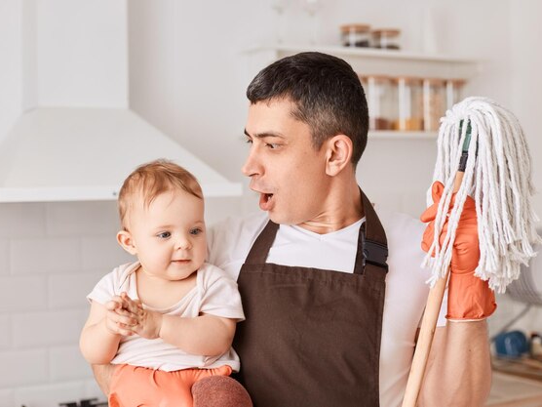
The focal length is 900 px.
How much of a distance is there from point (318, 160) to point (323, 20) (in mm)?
1894

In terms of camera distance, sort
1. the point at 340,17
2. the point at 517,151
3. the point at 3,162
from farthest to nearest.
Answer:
the point at 340,17, the point at 3,162, the point at 517,151

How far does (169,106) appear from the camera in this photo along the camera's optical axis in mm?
3484

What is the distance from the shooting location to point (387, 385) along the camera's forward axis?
6.70 ft

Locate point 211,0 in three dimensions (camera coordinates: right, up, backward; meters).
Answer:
(-0.24, 0.81, -3.59)

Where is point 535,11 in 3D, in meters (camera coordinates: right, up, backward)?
(1.24, 0.90, -4.24)

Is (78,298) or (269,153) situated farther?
(78,298)

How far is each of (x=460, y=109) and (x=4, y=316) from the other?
201cm

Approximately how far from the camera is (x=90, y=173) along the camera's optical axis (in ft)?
9.19

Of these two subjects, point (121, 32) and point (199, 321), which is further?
point (121, 32)

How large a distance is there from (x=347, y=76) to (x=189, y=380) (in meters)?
0.78

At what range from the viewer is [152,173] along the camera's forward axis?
2.03m

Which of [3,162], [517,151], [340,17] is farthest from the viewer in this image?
[340,17]

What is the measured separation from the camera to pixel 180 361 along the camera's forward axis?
6.47 ft

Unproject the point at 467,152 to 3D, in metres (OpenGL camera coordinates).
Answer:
(0.40, 0.10, -1.84)

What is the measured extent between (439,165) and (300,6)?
1989 millimetres

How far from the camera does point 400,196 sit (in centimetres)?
400

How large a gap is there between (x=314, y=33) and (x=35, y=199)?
1.57 metres

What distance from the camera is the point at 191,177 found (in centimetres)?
207

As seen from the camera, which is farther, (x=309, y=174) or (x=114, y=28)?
(x=114, y=28)

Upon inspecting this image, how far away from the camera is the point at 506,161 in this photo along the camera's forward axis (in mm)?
1821

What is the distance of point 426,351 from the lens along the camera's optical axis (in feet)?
6.00

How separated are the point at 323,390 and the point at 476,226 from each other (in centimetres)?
52
